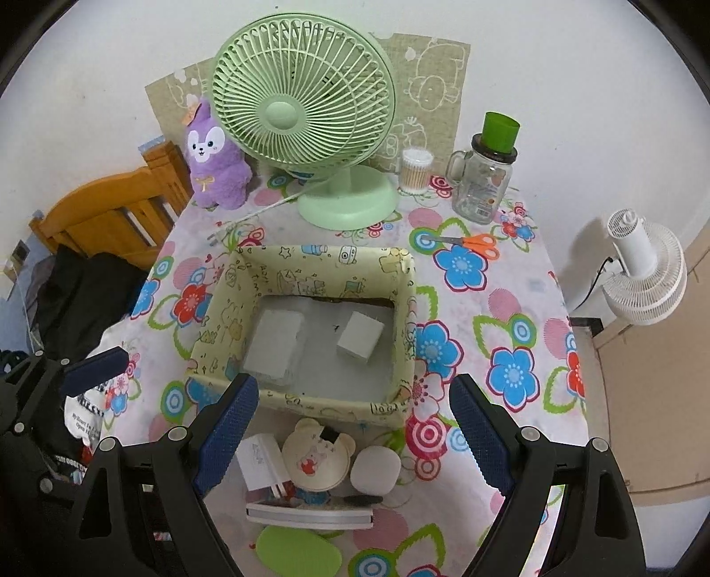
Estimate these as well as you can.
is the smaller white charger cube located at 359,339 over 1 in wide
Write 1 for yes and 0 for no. 1
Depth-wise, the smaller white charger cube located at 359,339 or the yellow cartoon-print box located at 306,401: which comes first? It's the yellow cartoon-print box.
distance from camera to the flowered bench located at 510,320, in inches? The depth is 12.8 in.
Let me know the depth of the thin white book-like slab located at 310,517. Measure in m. Roughly 0.191 m from the viewpoint.
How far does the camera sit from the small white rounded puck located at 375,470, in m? 0.234 m.
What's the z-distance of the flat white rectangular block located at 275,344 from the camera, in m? The flat white rectangular block located at 275,344 sits about 0.283 m away.
